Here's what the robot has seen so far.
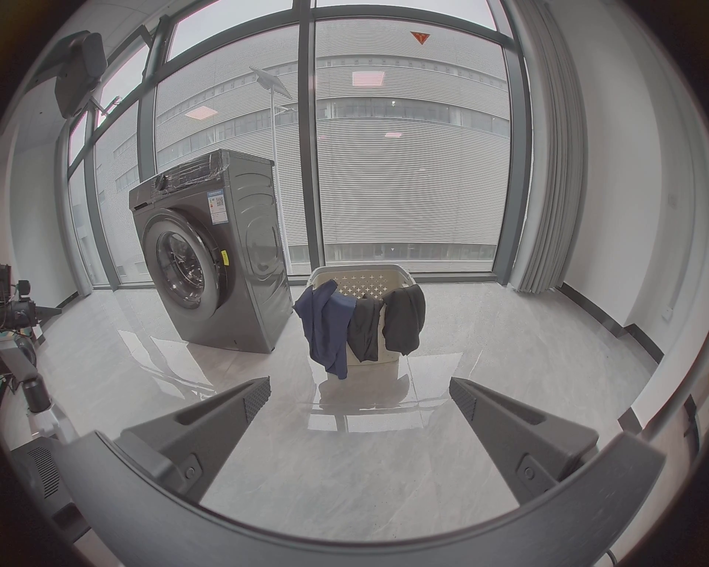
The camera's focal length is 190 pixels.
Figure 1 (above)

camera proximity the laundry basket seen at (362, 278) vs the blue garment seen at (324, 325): The blue garment
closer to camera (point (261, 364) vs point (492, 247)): Point (261, 364)
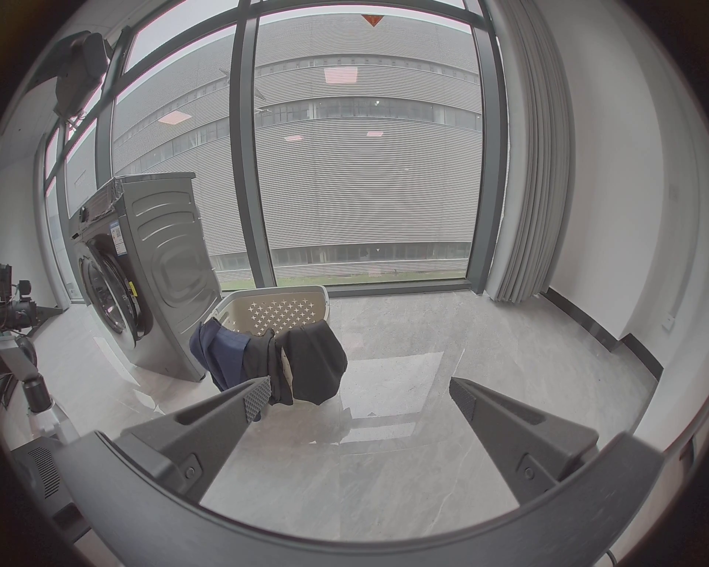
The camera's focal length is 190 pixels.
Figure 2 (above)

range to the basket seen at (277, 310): 27.3 inches
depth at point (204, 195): 37.9 inches
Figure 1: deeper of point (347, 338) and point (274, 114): Point (274, 114)
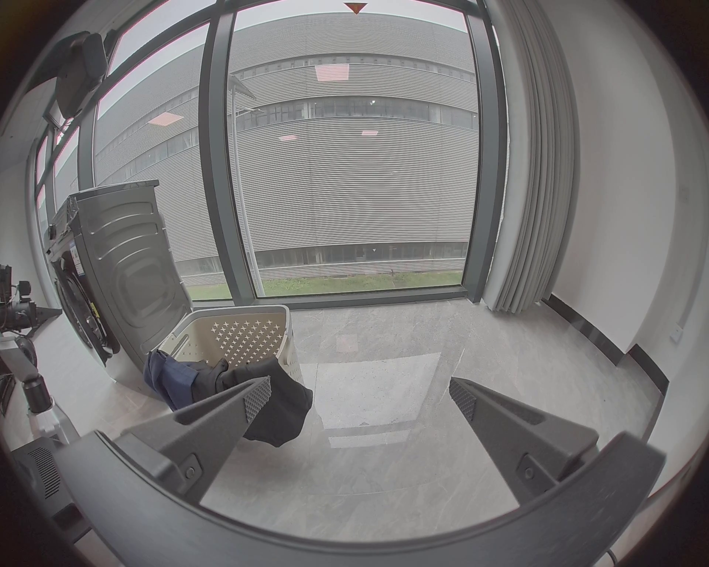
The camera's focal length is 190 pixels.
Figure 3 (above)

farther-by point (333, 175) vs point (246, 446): 18.2 inches
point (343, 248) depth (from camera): 43.0 inches
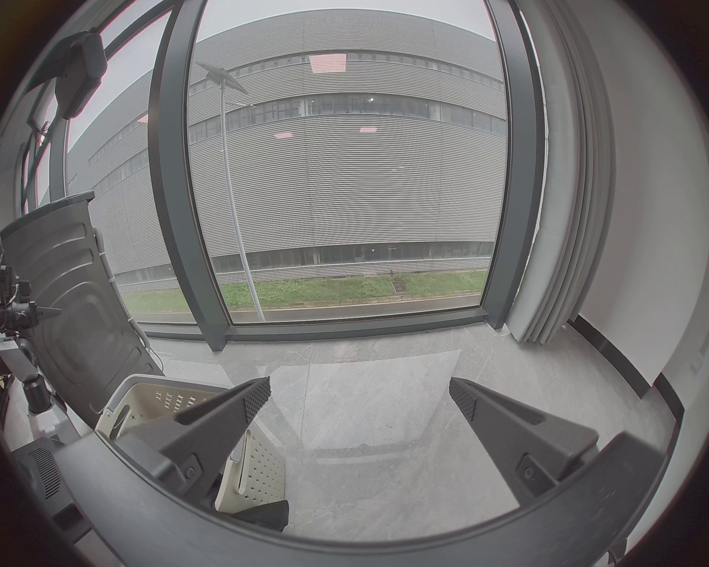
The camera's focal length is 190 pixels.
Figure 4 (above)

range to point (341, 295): 36.0 inches
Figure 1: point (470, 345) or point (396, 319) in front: Point (396, 319)
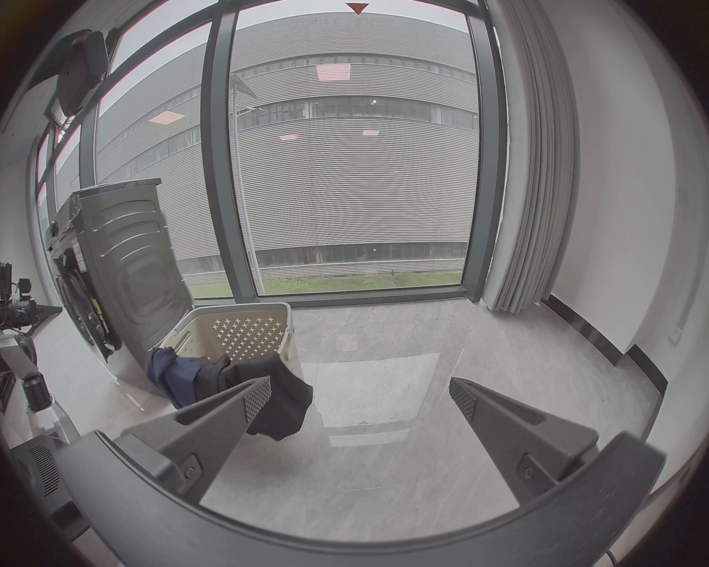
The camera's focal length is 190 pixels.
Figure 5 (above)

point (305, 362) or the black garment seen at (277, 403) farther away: Point (305, 362)
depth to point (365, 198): 38.7 inches
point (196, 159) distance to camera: 29.7 inches
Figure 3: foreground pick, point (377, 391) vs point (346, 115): Point (377, 391)
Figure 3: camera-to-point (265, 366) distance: 13.6 inches
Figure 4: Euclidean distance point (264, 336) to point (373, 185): 33.5 inches
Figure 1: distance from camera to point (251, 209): 25.6 inches
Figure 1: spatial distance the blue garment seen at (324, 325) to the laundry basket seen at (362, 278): 12.7 inches
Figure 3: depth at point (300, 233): 40.6 inches
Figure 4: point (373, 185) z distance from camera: 27.8 inches
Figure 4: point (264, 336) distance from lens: 34.9 inches
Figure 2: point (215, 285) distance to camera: 31.9 inches
